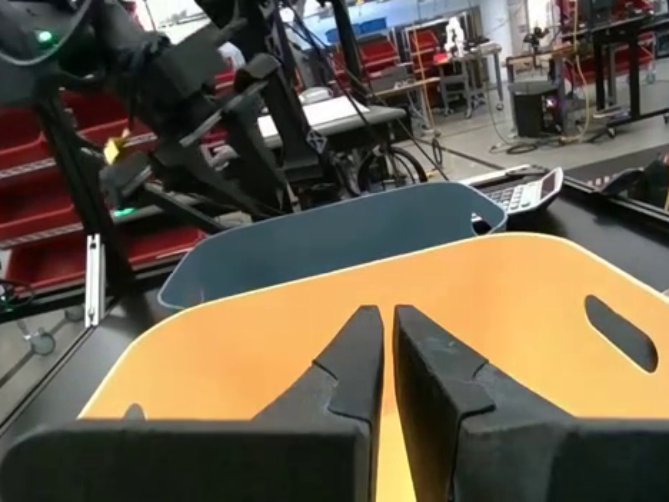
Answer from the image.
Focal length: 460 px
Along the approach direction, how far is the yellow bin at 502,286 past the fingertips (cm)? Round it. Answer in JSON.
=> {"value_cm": 19}
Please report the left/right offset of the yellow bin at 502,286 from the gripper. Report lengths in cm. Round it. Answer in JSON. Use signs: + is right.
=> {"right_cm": 10}
